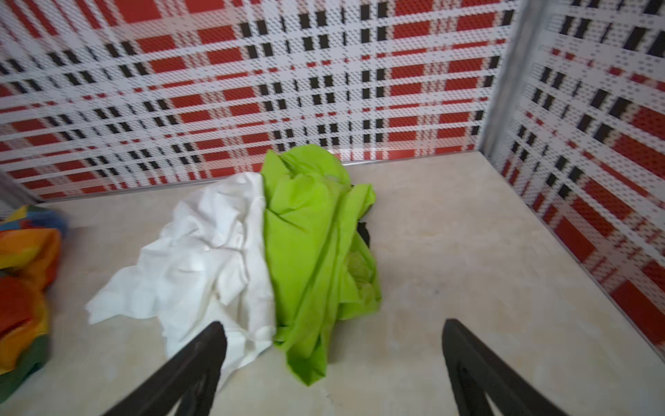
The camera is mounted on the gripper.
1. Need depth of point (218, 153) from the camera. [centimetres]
60.1
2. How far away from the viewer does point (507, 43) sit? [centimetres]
44.4
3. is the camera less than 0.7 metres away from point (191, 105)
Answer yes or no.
Yes.
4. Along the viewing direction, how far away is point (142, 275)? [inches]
14.0
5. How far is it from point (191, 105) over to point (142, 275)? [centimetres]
34.7
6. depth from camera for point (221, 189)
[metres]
0.349
